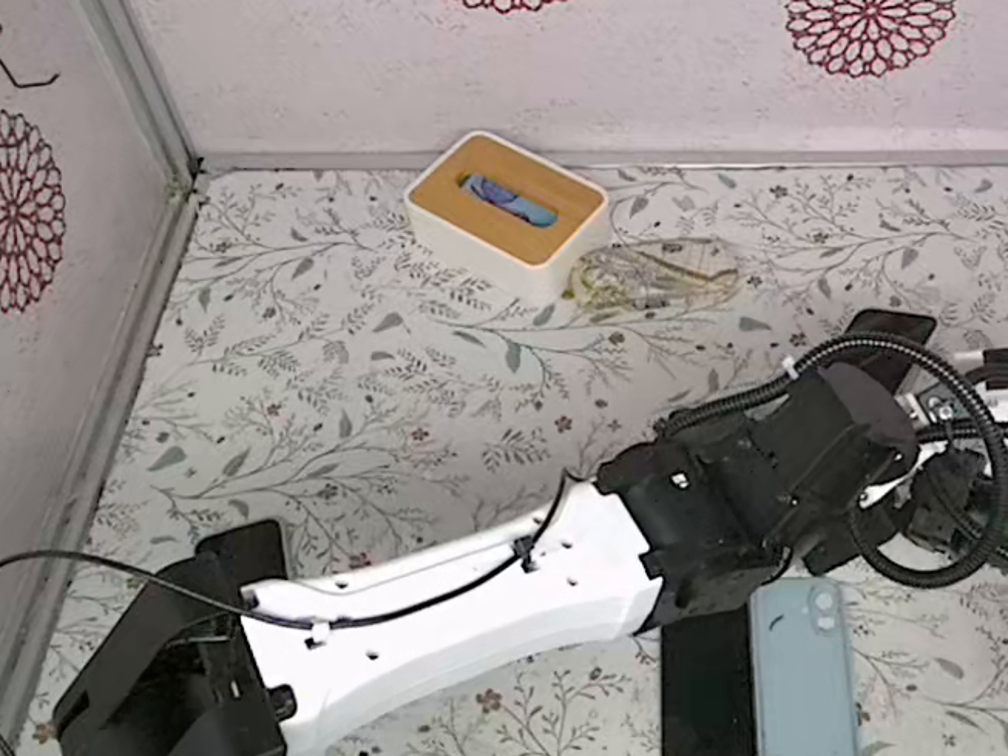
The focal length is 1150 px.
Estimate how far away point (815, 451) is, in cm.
56.8
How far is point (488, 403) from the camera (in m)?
1.042
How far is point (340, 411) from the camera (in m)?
1.041
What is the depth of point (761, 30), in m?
1.164
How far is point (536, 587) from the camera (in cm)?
50.3
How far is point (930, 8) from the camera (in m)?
1.149
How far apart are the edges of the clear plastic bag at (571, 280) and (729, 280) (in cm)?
15.1
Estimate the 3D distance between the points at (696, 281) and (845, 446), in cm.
53.7
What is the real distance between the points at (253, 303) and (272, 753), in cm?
76.5
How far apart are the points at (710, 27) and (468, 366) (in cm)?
41.7
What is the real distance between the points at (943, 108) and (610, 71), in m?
0.366
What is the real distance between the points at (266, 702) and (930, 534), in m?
0.439
